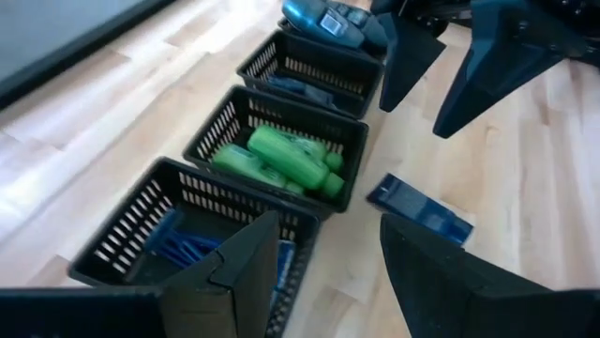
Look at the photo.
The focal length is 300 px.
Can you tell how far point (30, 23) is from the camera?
Approximately 0.43 meters.
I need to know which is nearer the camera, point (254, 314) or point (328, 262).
Point (254, 314).
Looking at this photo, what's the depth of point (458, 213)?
Approximately 0.34 meters.
